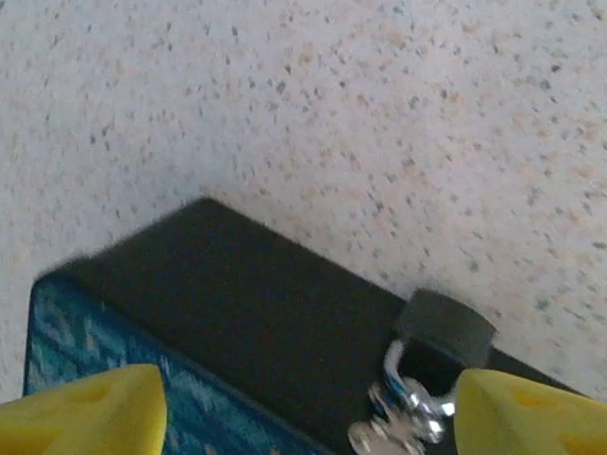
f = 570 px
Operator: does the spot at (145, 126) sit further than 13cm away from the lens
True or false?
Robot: true
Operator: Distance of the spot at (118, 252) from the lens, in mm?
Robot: approx. 194mm
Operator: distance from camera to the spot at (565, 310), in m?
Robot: approx. 0.199m
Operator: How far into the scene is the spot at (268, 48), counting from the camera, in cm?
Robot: approx. 21.0cm
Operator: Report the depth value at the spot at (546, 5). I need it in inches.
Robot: approx. 6.5in
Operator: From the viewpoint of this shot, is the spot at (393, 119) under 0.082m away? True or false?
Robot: false
